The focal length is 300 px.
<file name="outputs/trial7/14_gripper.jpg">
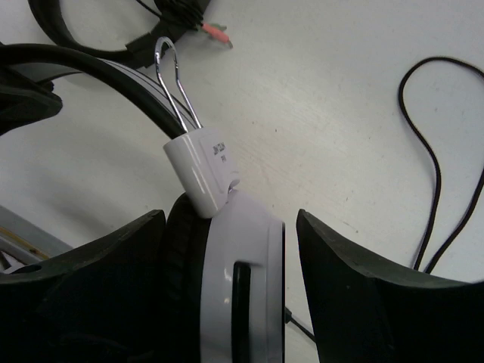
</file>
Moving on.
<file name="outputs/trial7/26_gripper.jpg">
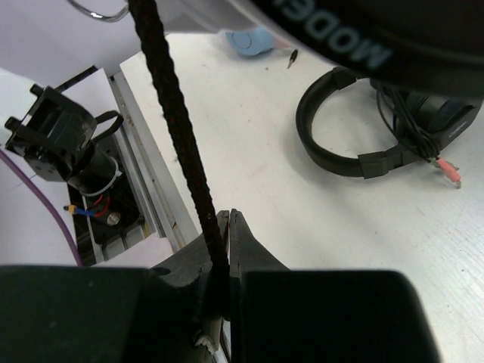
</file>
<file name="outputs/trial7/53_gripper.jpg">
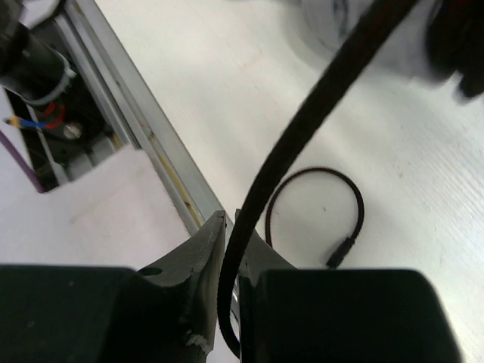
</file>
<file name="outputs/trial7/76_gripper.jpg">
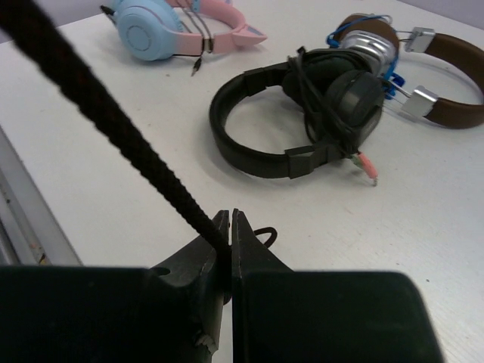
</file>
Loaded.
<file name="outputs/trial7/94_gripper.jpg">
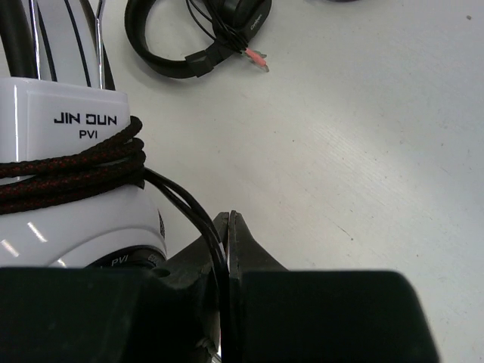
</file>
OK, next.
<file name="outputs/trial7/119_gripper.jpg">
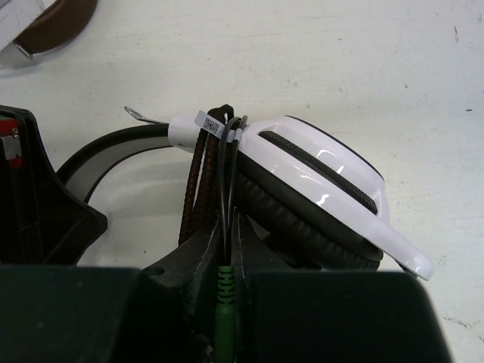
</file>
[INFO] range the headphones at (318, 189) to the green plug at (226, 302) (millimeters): 60
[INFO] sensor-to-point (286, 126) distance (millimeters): 139
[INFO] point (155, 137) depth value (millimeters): 165
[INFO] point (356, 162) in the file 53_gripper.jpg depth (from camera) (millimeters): 244
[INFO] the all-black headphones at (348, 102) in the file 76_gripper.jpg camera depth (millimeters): 270
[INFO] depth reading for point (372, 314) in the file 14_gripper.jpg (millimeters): 66
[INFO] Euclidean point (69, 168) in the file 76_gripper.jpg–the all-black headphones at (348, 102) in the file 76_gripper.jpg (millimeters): 288
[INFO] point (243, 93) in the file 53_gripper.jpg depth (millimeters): 286
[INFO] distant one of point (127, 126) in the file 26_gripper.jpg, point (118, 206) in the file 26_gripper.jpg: point (127, 126) in the file 26_gripper.jpg
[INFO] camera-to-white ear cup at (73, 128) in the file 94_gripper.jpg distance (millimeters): 100
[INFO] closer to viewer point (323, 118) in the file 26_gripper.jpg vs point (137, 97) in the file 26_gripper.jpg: point (323, 118) in the file 26_gripper.jpg
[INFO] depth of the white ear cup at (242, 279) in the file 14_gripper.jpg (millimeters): 104
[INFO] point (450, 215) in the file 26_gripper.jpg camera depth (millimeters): 283
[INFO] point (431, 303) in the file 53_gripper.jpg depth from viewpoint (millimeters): 31
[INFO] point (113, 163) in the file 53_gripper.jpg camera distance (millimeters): 299
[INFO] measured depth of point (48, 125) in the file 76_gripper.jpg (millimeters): 350
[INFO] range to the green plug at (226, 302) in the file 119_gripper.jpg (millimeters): 94
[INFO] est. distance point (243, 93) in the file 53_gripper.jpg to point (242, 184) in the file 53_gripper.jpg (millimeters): 91
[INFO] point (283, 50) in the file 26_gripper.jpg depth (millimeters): 472
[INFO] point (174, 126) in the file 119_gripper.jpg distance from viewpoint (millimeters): 153
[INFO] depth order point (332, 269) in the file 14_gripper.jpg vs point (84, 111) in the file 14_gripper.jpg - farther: point (84, 111) in the file 14_gripper.jpg
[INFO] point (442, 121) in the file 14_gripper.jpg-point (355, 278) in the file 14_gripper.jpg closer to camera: point (355, 278) in the file 14_gripper.jpg
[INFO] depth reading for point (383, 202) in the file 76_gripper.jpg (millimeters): 286
